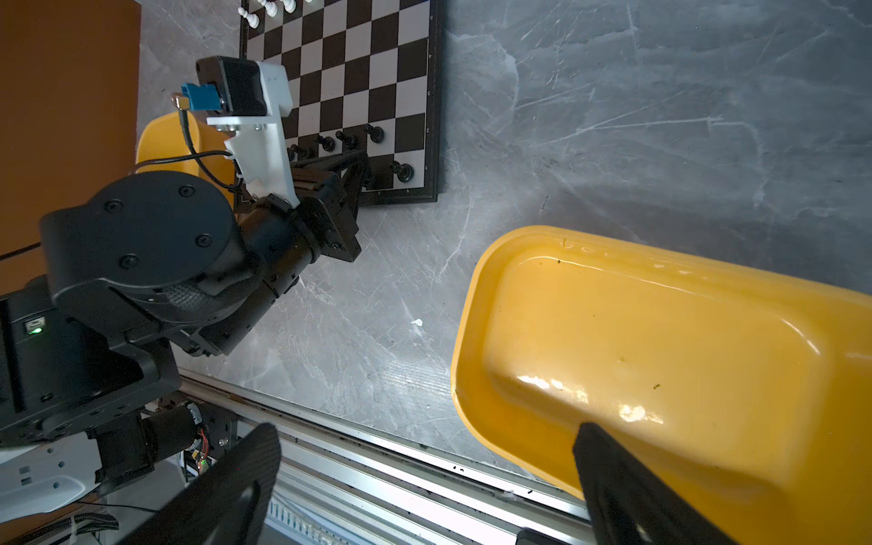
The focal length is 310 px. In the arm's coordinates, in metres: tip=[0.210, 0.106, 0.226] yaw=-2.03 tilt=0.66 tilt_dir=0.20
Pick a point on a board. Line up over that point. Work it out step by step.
Board: at (359, 52)
Spot straight below the gripper: (521, 329)
Gap right in the picture ~ -0.170 m
Gap up in the picture ~ 0.288 m
Picture right, in the arm's axes = (cos(yaw), sin(yaw)) = (cos(-2.03), sin(-2.03)) = (-0.443, -0.896)
Picture up, in the arm's axes = (-sin(yaw), cos(yaw)) = (0.896, -0.443)
Move = gap right * picture right + gap up * picture up = -0.170 * (-0.443, -0.896) + 0.288 * (0.896, -0.443) = (0.333, 0.025) m
Goal = tip + move = (0.210, 0.106) + (0.333, 0.025) = (0.543, 0.131) m
Length of the move = sqrt(0.333**2 + 0.025**2) = 0.334 m
Lined up to begin with (within 0.02 m)? 0.334 >= 0.02, so no
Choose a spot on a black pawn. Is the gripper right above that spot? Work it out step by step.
Black pawn: at (377, 133)
Spot straight below the gripper: (521, 329)
Gap right in the picture ~ -0.143 m
Gap up in the picture ~ 0.192 m
Picture right, in the arm's axes = (cos(yaw), sin(yaw)) = (cos(-2.03), sin(-2.03)) = (-0.443, -0.896)
Picture up, in the arm's axes = (-sin(yaw), cos(yaw)) = (0.896, -0.443)
Move = gap right * picture right + gap up * picture up = -0.143 * (-0.443, -0.896) + 0.192 * (0.896, -0.443) = (0.235, 0.043) m
Goal = tip + move = (0.210, 0.106) + (0.235, 0.043) = (0.445, 0.149) m
Length of the move = sqrt(0.235**2 + 0.043**2) = 0.239 m
Lined up (within 0.02 m)? 0.239 >= 0.02, so no
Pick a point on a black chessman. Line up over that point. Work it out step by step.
Black chessman: at (349, 141)
Spot straight below the gripper: (521, 329)
Gap right in the picture ~ -0.180 m
Gap up in the picture ~ 0.191 m
Picture right, in the arm's axes = (cos(yaw), sin(yaw)) = (cos(-2.03), sin(-2.03)) = (-0.443, -0.896)
Picture up, in the arm's axes = (-sin(yaw), cos(yaw)) = (0.896, -0.443)
Move = gap right * picture right + gap up * picture up = -0.180 * (-0.443, -0.896) + 0.191 * (0.896, -0.443) = (0.251, 0.077) m
Goal = tip + move = (0.210, 0.106) + (0.251, 0.077) = (0.461, 0.183) m
Length of the move = sqrt(0.251**2 + 0.077**2) = 0.263 m
Lined up to begin with (within 0.02 m)? 0.263 >= 0.02, so no
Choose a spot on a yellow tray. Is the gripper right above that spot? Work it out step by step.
Yellow tray: at (713, 358)
Spot straight below the gripper: (521, 329)
Gap right in the picture ~ 0.138 m
Gap up in the picture ~ -0.011 m
Picture right, in the arm's axes = (cos(yaw), sin(yaw)) = (cos(-2.03), sin(-2.03)) = (-0.443, -0.896)
Picture up, in the arm's axes = (-sin(yaw), cos(yaw)) = (0.896, -0.443)
Move = gap right * picture right + gap up * picture up = 0.138 * (-0.443, -0.896) + (-0.011) * (0.896, -0.443) = (-0.071, -0.119) m
Goal = tip + move = (0.210, 0.106) + (-0.071, -0.119) = (0.139, -0.013) m
Length of the move = sqrt((-0.071)**2 + (-0.119)**2) = 0.139 m
Lined up (within 0.02 m)? 0.139 >= 0.02, so no
